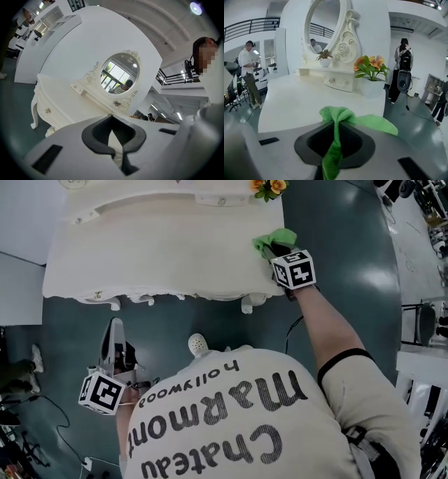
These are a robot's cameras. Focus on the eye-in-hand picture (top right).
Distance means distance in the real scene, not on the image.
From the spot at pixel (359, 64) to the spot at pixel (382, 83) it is 3.9 in.
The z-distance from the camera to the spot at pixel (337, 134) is 3.7 in.
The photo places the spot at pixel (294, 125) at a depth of 5.0 in.
